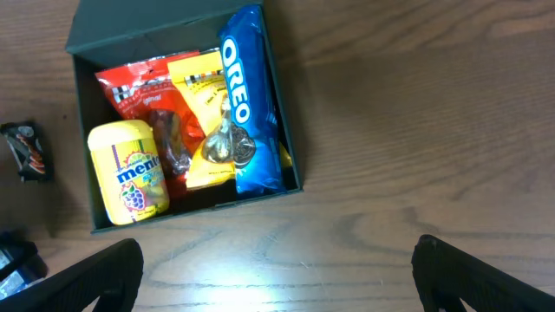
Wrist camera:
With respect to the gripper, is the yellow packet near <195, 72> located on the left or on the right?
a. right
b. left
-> b
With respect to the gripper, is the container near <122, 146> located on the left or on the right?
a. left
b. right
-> a
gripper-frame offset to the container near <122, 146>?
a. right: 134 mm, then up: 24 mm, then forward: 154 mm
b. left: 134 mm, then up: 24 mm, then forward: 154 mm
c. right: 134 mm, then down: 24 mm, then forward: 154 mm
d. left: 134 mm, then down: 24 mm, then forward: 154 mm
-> d
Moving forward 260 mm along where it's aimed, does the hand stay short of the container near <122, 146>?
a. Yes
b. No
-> b
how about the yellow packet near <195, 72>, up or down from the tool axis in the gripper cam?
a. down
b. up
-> b
